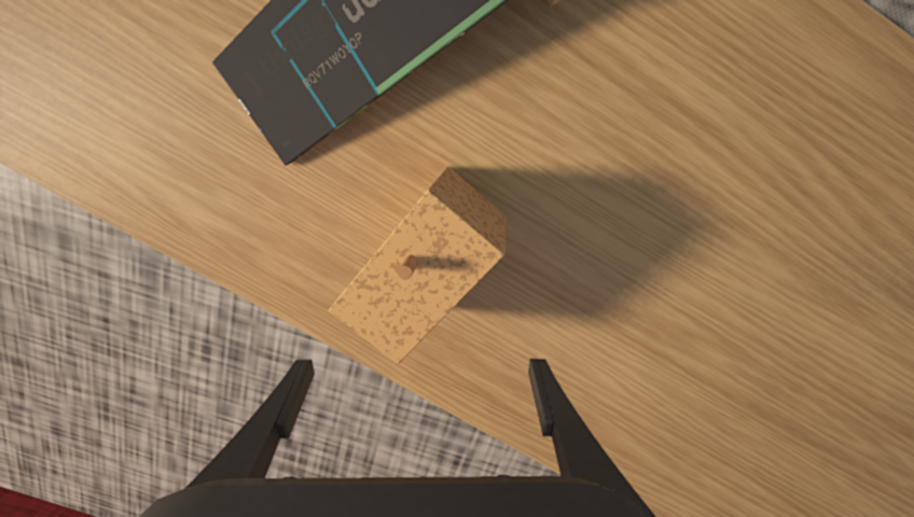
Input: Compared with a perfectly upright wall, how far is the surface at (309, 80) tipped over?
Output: Approx. 79 deg
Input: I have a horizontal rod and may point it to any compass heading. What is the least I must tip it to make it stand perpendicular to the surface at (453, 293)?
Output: Approx. 90 deg
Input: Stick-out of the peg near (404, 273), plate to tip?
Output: Approx. 0.5 inches
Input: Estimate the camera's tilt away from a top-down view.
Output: Approx. 22 deg
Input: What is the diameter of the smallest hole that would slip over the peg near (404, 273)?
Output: Approx. 0.2 inches
